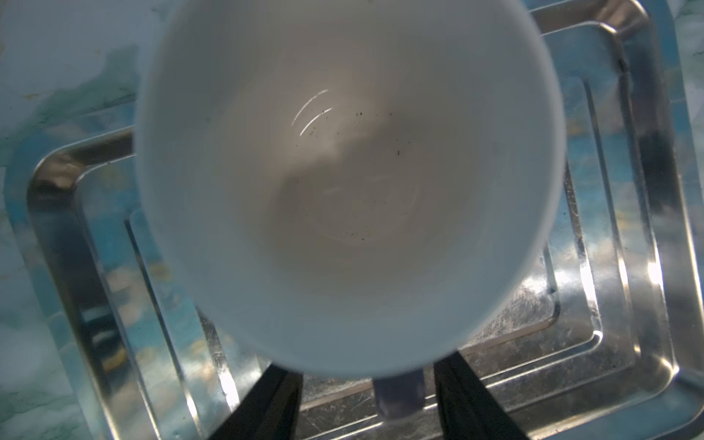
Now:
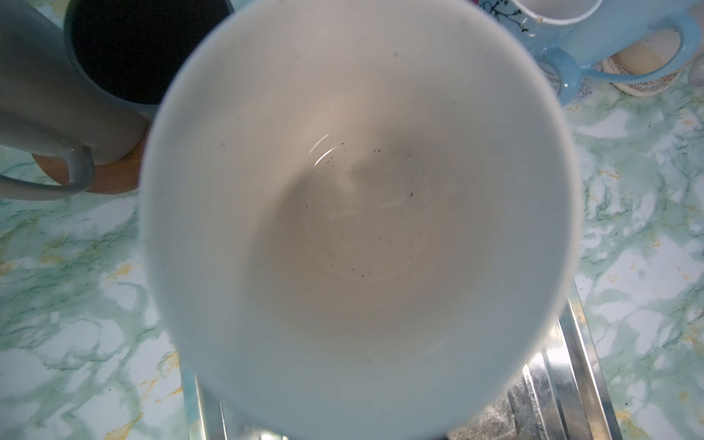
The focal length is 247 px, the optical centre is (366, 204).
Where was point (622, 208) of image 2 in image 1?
out of view
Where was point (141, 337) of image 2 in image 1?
out of view
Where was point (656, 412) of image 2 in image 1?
out of view
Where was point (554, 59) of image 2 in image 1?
out of view
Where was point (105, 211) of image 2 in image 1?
out of view
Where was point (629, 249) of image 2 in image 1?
out of view
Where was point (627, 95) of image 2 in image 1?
out of view
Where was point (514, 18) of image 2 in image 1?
out of view
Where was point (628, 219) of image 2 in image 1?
out of view
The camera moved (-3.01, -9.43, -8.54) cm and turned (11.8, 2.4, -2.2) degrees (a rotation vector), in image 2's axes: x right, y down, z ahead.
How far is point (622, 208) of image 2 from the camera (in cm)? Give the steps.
In image 1: out of view, so can't triangulate
Depth ~ 26.3 cm
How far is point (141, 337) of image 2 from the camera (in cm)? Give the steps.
In image 1: out of view, so can't triangulate
Depth ~ 20.1 cm
